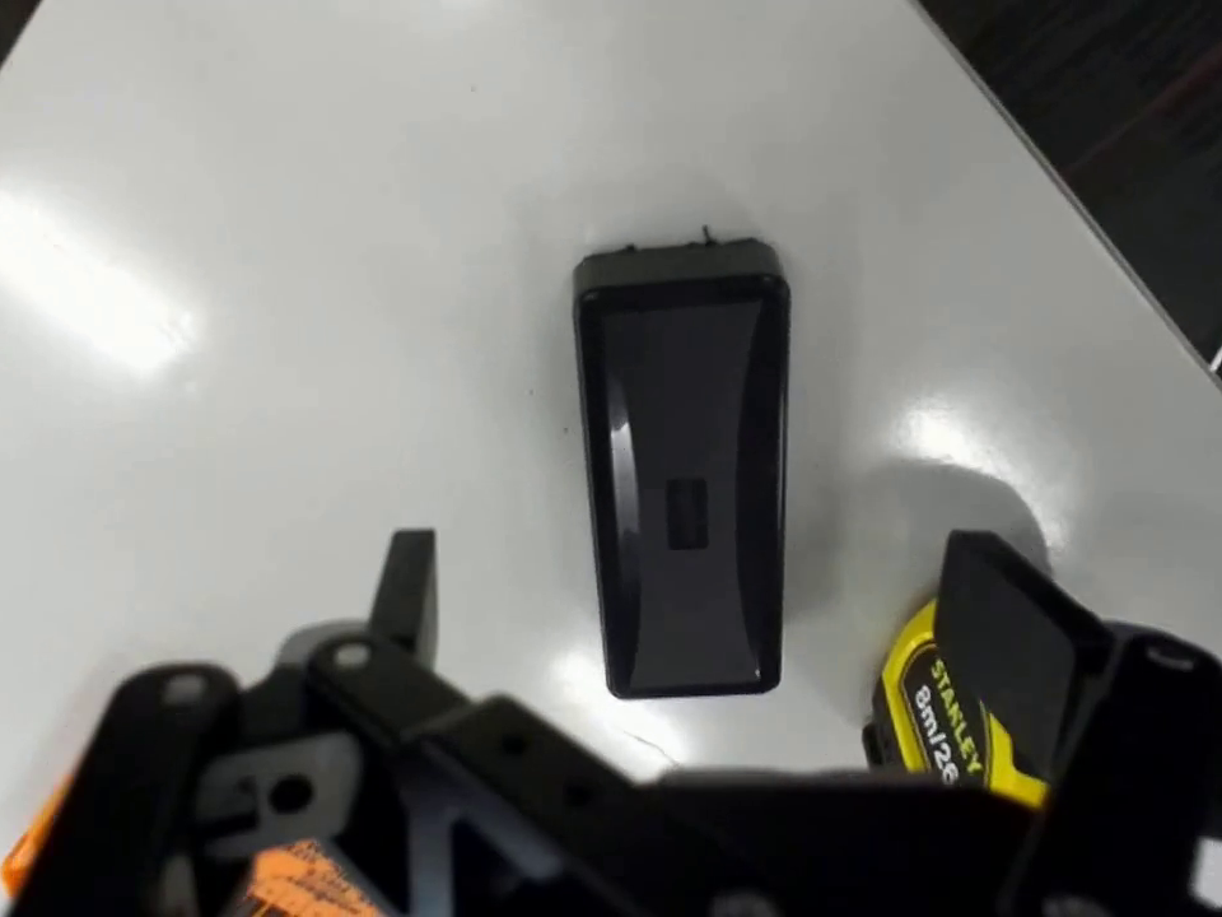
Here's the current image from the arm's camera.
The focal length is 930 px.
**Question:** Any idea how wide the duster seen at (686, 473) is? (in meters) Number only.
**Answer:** 0.047

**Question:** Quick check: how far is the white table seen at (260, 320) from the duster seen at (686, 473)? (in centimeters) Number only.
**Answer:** 11.8

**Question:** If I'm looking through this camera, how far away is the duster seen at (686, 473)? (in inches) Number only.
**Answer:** 9.0

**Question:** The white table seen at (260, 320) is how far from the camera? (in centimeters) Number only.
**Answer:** 24.7

